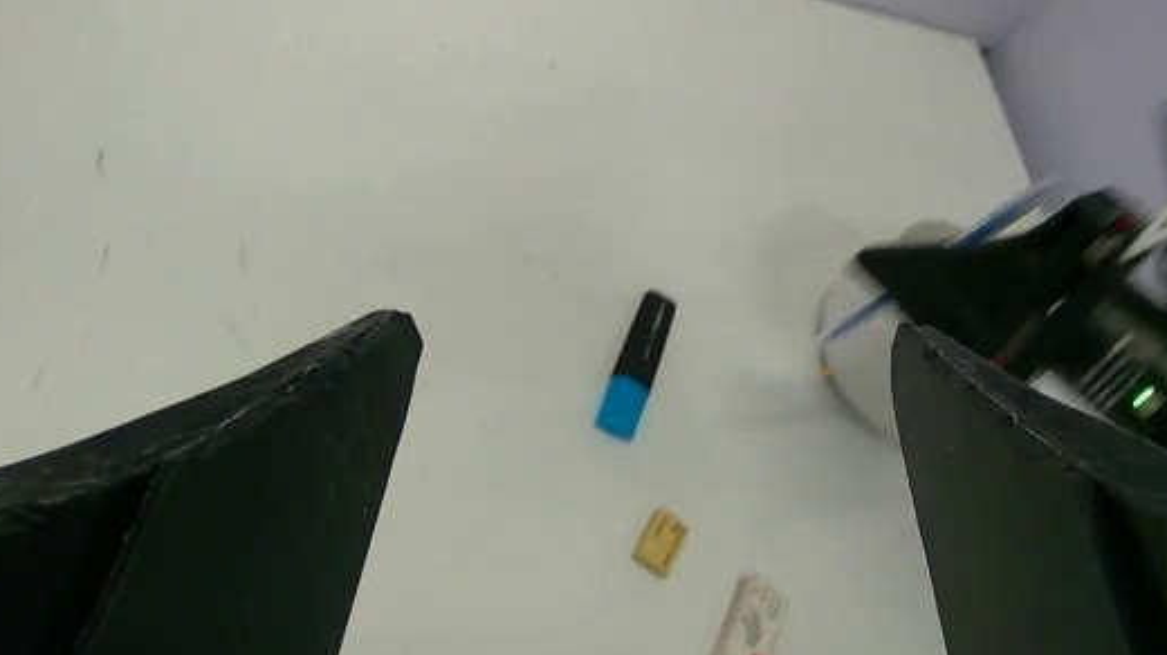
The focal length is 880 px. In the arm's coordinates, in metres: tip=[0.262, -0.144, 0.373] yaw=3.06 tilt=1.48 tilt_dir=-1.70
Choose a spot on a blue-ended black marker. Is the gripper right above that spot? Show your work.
Blue-ended black marker: at (627, 393)
Spot straight below the gripper: (284, 639)
Gap right in the image: about 0.159 m
Gap up in the image: about 0.152 m
Image right, in the arm's axes = (cos(yaw), sin(yaw)) = (cos(3.06), sin(3.06)) = (-0.997, 0.082)
Image up, in the arm's axes = (-sin(yaw), cos(yaw)) = (-0.082, -0.997)
Move = gap right * image right + gap up * image up = 0.159 * (-0.997, 0.082) + 0.152 * (-0.082, -0.997) = (-0.171, -0.139) m
Goal = tip + move = (0.262, -0.144) + (-0.171, -0.139) = (0.091, -0.283) m
Length of the move = sqrt((-0.171)^2 + (-0.139)^2) = 0.220 m
Lined up (within 0.02 m)? 0.220 >= 0.02, so no
